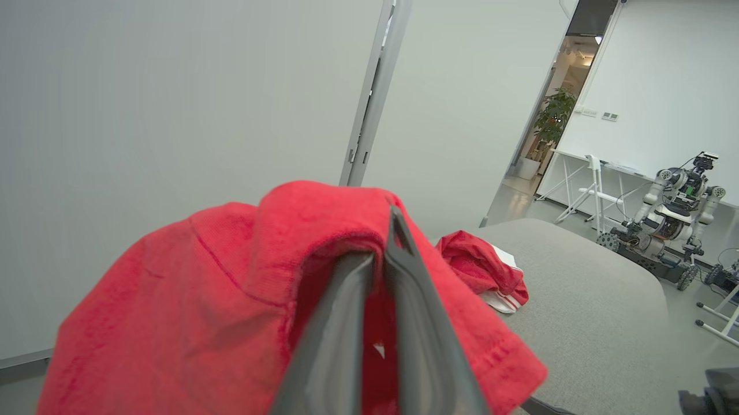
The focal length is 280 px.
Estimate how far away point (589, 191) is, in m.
3.08
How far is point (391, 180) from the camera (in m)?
0.89
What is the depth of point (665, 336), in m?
0.55
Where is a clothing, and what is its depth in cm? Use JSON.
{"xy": [483, 266], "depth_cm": 47.7}
